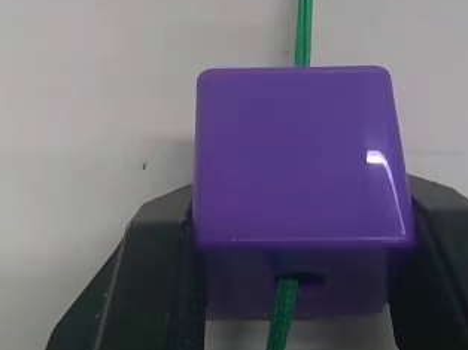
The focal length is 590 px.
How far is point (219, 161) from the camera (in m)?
0.080
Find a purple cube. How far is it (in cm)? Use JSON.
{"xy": [301, 179], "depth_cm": 7.8}
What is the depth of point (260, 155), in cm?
8.0
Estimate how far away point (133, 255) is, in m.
0.073
